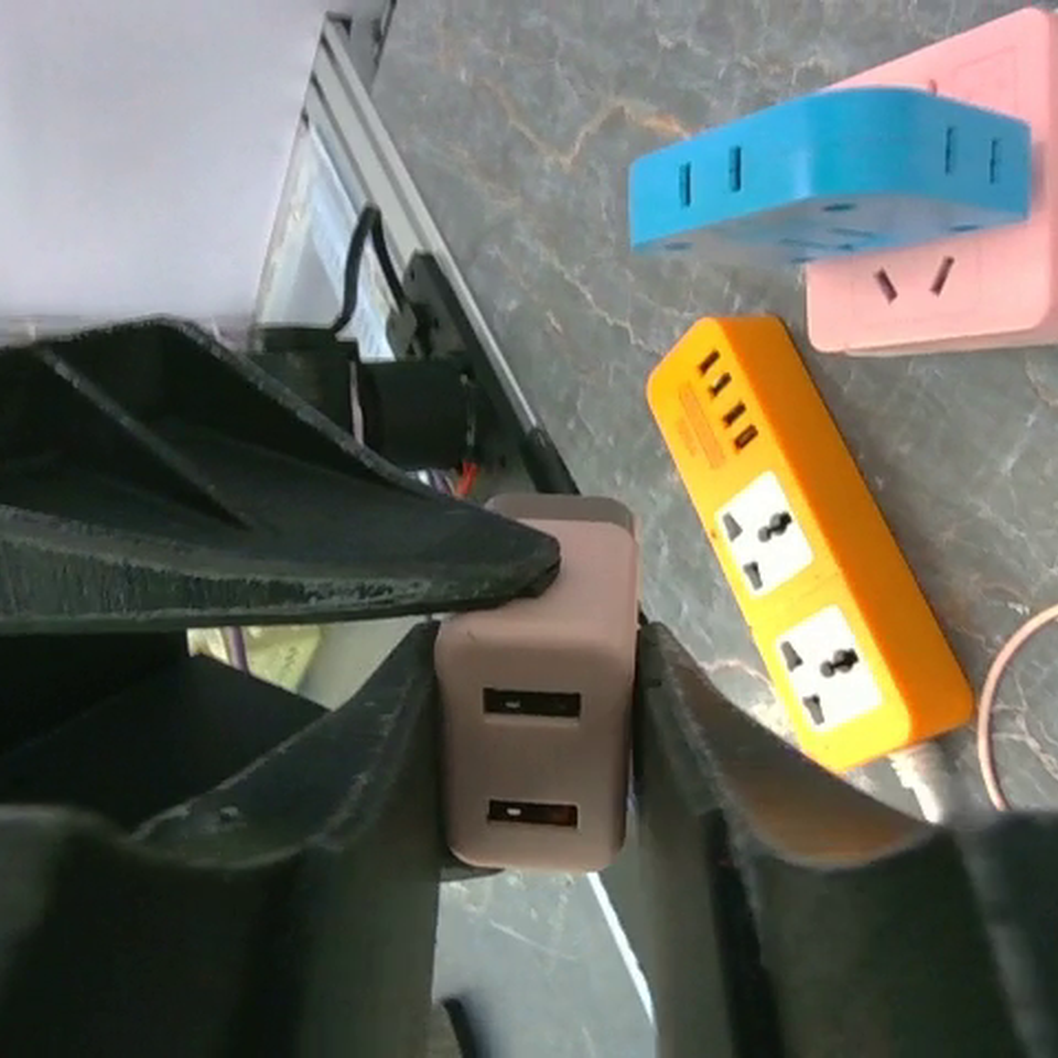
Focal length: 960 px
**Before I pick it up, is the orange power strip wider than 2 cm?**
yep

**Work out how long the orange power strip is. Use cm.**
15.5 cm

